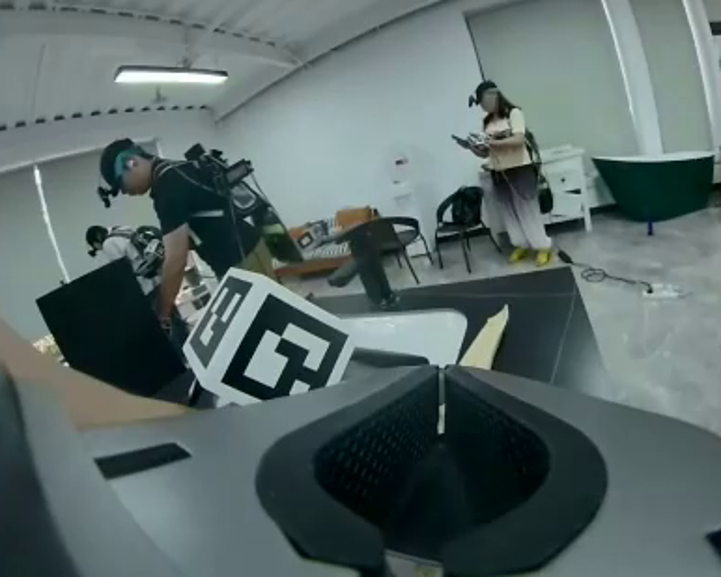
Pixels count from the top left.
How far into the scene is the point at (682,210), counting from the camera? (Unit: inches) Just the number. 53.1
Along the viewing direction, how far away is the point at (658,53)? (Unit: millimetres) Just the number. 1108
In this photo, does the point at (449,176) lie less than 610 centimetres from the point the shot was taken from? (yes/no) Yes
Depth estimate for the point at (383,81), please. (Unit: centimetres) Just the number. 266.4
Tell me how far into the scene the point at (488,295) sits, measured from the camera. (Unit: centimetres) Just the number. 49.9
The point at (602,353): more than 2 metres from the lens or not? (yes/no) No
